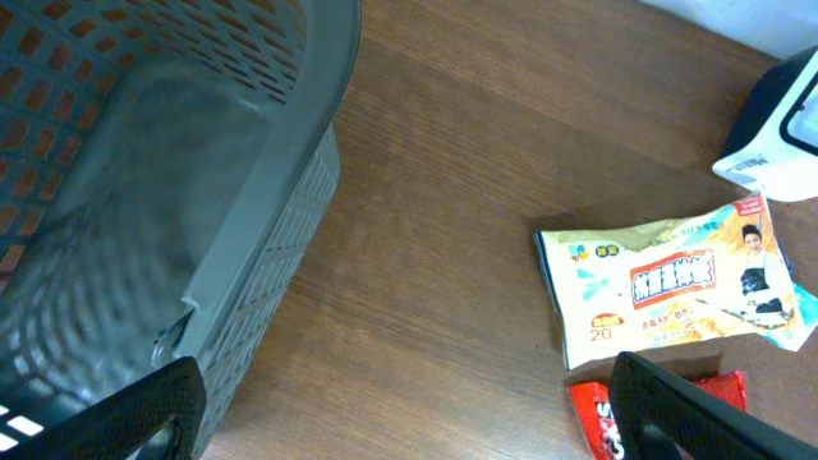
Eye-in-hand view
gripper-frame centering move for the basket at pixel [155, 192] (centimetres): left 24.8, down 7.0
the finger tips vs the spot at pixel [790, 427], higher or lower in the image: higher
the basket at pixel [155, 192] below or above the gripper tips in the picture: above
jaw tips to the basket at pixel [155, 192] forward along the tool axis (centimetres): 30.4
